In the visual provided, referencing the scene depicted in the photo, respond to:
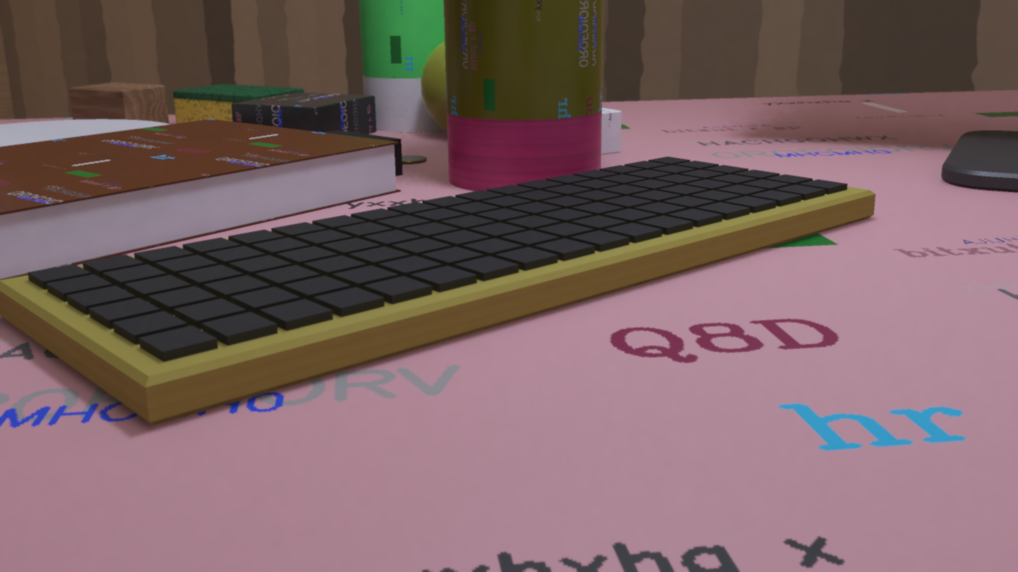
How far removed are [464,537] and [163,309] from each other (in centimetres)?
15.3

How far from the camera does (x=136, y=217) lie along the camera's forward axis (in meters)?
0.462

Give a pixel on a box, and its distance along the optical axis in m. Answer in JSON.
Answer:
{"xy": [310, 112], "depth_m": 0.731}

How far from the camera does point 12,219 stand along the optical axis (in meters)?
0.420

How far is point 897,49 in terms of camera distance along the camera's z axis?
272.8cm

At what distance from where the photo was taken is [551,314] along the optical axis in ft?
1.219

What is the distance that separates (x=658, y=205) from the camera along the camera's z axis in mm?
461

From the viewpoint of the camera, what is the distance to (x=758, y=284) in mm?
403

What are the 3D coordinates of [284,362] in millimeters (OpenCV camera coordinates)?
(-64, 22, 304)

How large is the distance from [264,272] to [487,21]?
0.240 m

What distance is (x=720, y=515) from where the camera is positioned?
0.763 ft

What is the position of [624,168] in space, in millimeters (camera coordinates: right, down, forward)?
(60, -61, 550)

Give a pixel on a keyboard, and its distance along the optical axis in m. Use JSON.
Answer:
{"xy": [399, 276], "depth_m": 0.366}

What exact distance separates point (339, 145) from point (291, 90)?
0.286 meters

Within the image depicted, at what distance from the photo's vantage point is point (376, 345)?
0.325m

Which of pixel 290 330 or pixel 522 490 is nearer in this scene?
pixel 522 490

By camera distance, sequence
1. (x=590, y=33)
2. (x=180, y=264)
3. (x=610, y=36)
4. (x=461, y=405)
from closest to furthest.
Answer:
(x=461, y=405) < (x=180, y=264) < (x=590, y=33) < (x=610, y=36)

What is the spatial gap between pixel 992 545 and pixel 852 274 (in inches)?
8.14

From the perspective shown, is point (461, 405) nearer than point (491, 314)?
Yes
